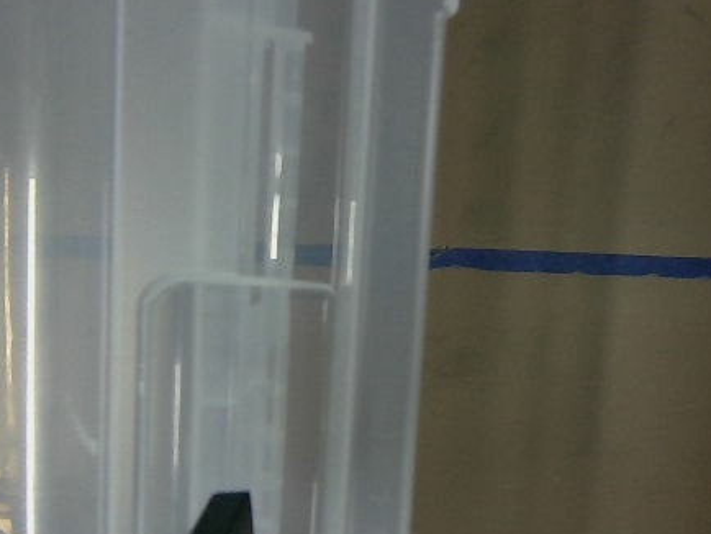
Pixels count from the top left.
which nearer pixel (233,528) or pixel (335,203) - Pixel (233,528)
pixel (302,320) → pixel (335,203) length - 2 in
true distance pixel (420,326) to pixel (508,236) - 2 in
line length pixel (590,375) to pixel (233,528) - 10 in
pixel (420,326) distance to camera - 14 in
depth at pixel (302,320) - 14 in
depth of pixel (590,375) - 14 in
